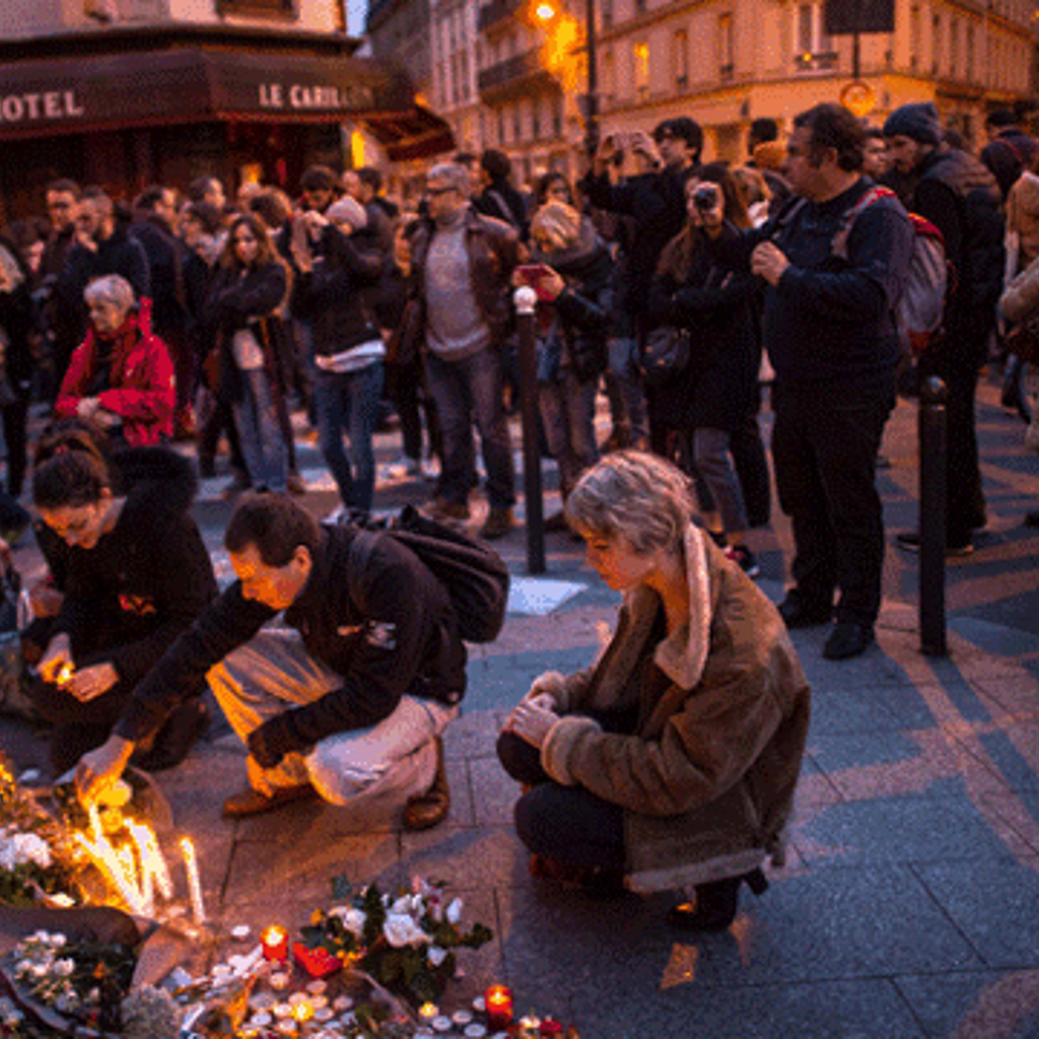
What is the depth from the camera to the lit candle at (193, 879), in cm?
352.6
